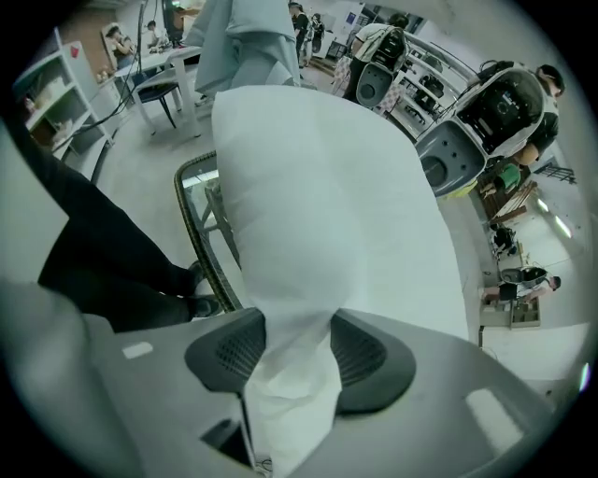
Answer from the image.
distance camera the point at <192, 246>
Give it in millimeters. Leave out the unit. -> 789
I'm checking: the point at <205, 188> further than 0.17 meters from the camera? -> yes
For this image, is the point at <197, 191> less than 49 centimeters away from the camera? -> yes
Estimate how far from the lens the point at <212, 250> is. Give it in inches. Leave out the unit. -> 8.6
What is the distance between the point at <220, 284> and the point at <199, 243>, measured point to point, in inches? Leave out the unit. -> 3.1
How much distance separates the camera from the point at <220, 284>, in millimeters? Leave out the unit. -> 204
